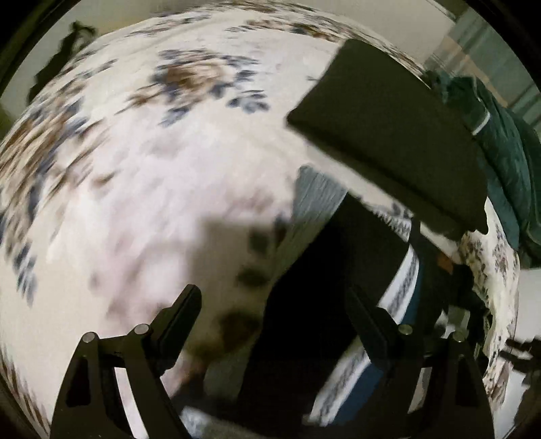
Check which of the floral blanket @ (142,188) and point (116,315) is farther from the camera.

floral blanket @ (142,188)

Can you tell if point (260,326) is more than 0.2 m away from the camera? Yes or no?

no

